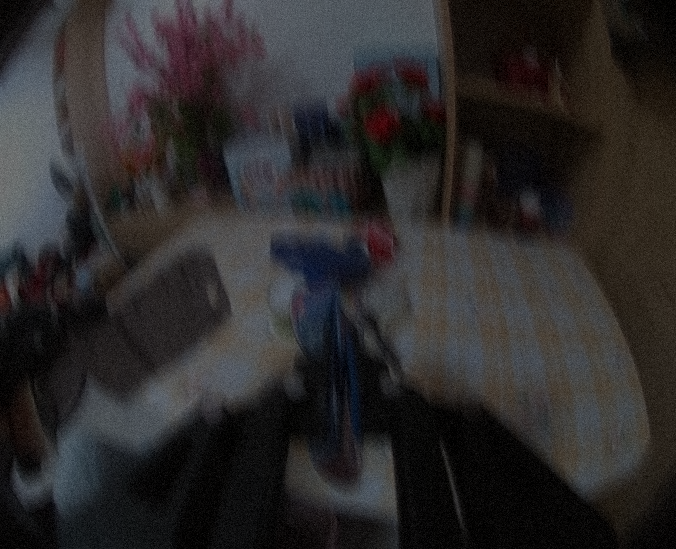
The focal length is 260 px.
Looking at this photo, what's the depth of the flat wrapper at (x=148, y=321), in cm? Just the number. 18.0
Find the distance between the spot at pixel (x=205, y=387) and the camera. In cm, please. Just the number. 31.3
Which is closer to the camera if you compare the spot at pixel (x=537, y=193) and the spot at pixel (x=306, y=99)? spot at pixel (x=537, y=193)
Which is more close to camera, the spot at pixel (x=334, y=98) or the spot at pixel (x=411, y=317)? spot at pixel (x=411, y=317)
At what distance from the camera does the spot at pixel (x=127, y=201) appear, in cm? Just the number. 128.0
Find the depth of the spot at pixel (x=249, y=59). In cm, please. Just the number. 77.6
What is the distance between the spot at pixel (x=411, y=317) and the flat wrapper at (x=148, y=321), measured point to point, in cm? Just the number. 35.1
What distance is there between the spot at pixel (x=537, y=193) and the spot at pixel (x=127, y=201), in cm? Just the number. 218.9
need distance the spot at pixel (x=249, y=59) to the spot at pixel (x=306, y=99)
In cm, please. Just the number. 34.7
